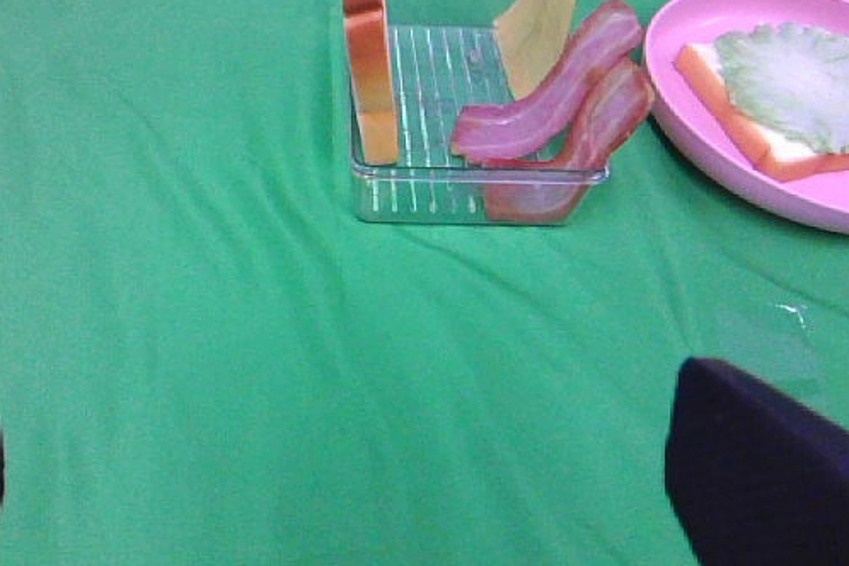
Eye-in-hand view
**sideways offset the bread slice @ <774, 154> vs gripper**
right 25.6 centimeters

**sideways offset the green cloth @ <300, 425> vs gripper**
left 1.2 centimeters

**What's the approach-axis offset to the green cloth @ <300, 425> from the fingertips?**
22.1 centimeters

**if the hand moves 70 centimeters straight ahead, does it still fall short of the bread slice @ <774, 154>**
no

